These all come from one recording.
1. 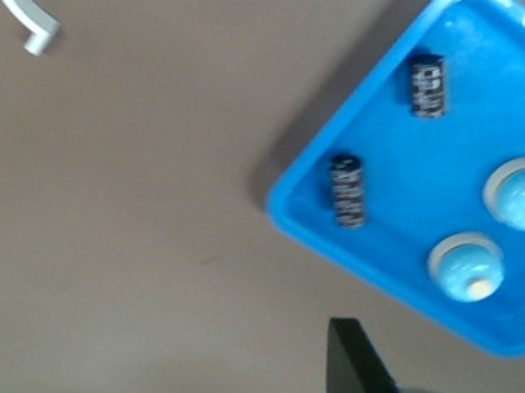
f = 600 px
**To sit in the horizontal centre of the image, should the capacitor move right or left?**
left

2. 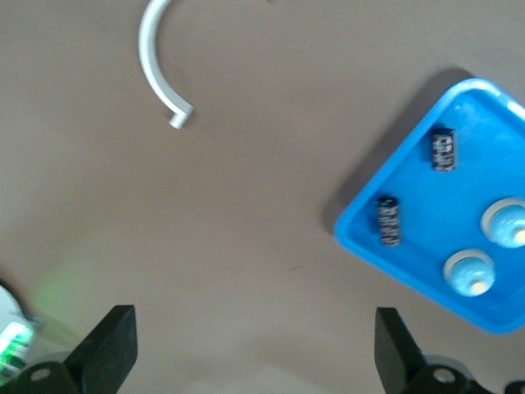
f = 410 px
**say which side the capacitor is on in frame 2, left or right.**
right

